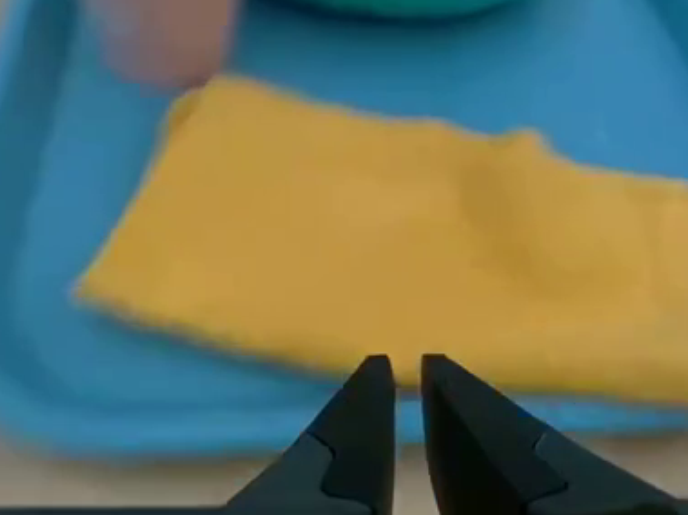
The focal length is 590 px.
For this image, determine the depth of the point at column 521, row 162. Reply in plain English.
Answer:
The point at column 521, row 162 appears at a camera distance of 25.2 centimeters.
How far into the scene is the point at column 481, row 86, counting from the camera? Reply in plain English.
Answer:
Along the camera's viewing axis, the point at column 481, row 86 is 30.2 centimeters out.
How far from the camera would you say the point at column 599, row 436 is? Reply in plain English.
Answer:
Looking through the camera, the point at column 599, row 436 is about 20.0 centimeters away.
what depth is the point at column 630, row 408 at
Reply in plain English.
Answer:
Measured from the camera, the point at column 630, row 408 is 19.5 centimeters away.
Of the point at column 632, row 432 and the point at column 452, row 200, which one is farther from the camera? Reply in plain English.
Answer:
As for the point at column 452, row 200 and the point at column 632, row 432, the farther away is the point at column 452, row 200.
